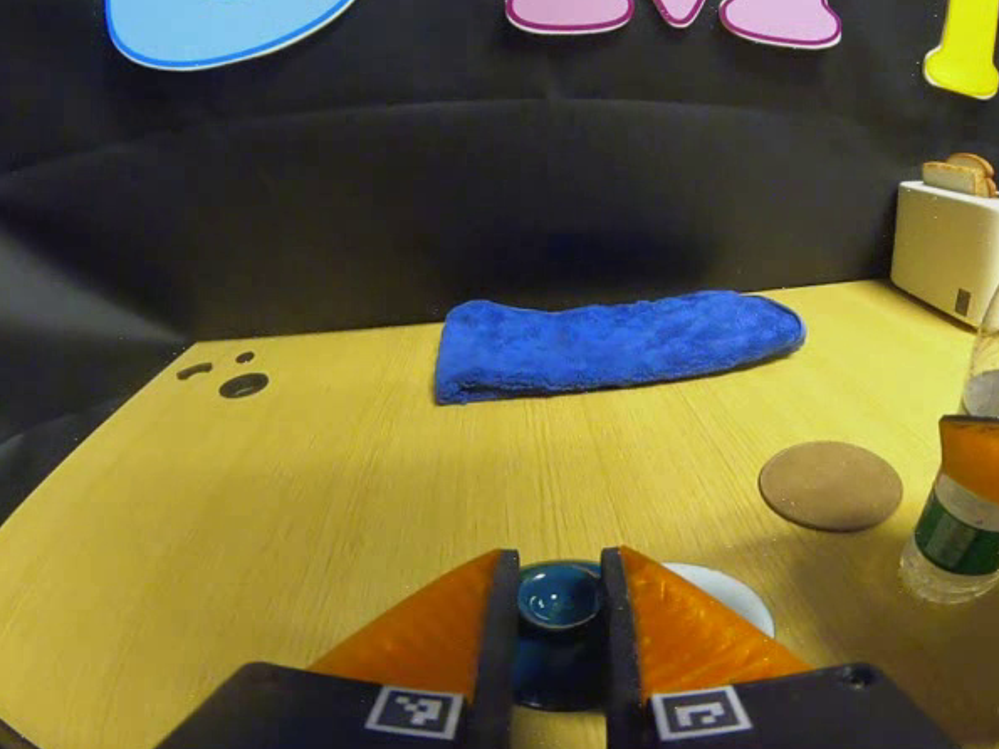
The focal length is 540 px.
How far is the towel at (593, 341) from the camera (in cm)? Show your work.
Real span ≈ 33.3 cm
Edges: (439, 354), (802, 325)
Apparent span = √((802 − 439)² + (354 − 325)²) = 364 px
Depth = focal length × real span / apparent span = 540 × 33.3 / 364 = 49.4 cm
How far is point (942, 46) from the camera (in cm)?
43.5
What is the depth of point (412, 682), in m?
0.074
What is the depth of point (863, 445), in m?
0.320
